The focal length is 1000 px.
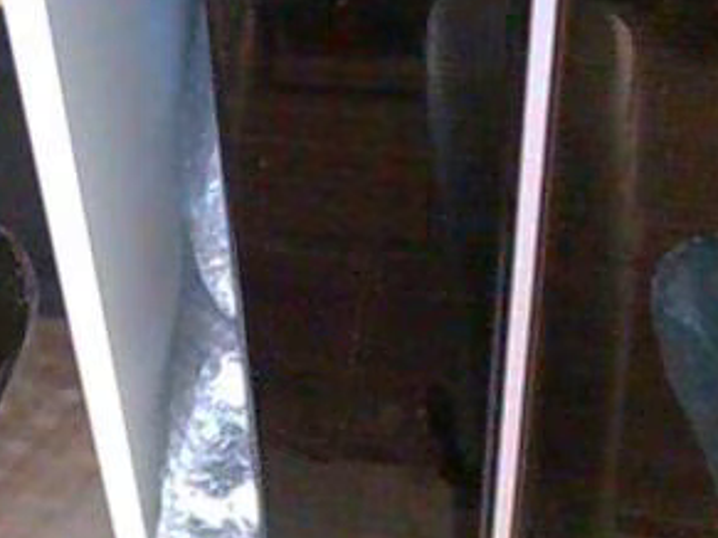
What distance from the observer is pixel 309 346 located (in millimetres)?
200

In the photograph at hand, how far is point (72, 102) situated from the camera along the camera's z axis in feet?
1.194

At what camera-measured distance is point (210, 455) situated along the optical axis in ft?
1.457

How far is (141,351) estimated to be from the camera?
0.454m

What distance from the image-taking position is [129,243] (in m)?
0.425

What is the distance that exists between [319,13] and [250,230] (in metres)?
0.047

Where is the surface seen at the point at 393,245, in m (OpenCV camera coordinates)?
(0.006, -0.004, 0.179)

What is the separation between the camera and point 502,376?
187 millimetres

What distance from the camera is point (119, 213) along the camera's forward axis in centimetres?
41.2

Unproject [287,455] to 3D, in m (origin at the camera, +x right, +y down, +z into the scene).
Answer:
(-0.016, 0.040, 0.221)

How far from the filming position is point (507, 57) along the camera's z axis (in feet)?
0.496

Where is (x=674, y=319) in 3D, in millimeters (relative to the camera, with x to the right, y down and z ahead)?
(30, 5, 100)

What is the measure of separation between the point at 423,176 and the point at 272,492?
0.313 ft

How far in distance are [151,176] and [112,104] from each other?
0.164ft

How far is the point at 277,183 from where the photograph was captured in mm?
178
